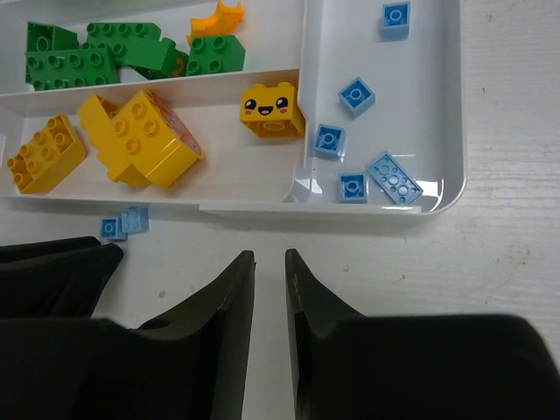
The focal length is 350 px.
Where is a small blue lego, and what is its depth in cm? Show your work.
Location: (403, 190)
Edge pixels: (377, 160), (412, 200)
Apparent size = √((412 − 377)² + (200 − 160)²) = 53 px
Actual size ≈ 3.1 cm
Depth = focal length × actual size / apparent size = 350 × 3.1 / 53 = 20.5 cm
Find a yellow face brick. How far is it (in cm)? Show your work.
Location: (271, 113)
Edge pixels: (241, 109), (299, 109)
Apparent size = 299 − 241 = 58 px
Actual size ≈ 3.3 cm
Depth = focal length × actual size / apparent size = 350 × 3.3 / 58 = 19.9 cm
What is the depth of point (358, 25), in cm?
21.9
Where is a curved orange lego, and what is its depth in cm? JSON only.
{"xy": [226, 17], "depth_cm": 22.6}
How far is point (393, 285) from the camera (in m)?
0.197
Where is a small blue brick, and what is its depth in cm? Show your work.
Location: (395, 25)
Edge pixels: (382, 21), (409, 21)
Apparent size = 409 − 382 = 27 px
Actual size ≈ 1.5 cm
Depth = focal length × actual size / apparent size = 350 × 1.5 / 27 = 19.4 cm
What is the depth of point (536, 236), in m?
0.179
